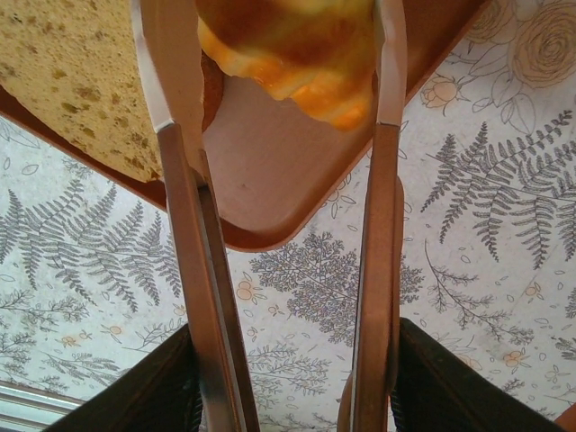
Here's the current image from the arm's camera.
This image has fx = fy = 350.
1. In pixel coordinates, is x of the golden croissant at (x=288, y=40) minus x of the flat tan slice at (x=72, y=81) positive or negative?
positive
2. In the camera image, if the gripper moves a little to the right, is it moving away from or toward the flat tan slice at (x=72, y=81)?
away from
